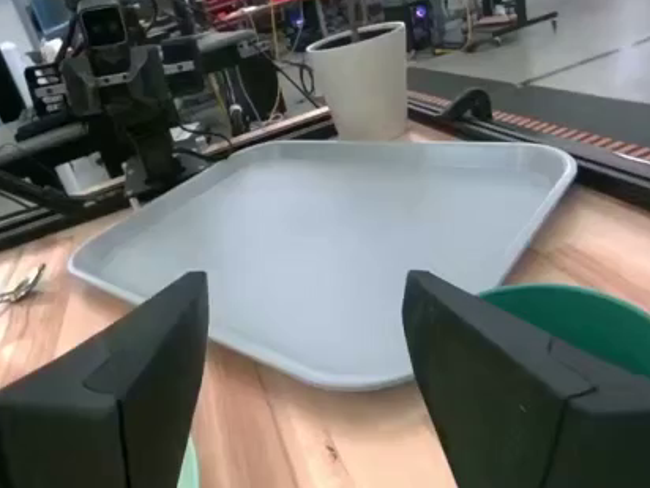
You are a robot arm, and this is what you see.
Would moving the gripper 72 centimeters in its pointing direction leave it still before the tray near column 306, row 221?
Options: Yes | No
No
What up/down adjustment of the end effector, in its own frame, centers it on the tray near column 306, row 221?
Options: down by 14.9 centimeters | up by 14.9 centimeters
down by 14.9 centimeters
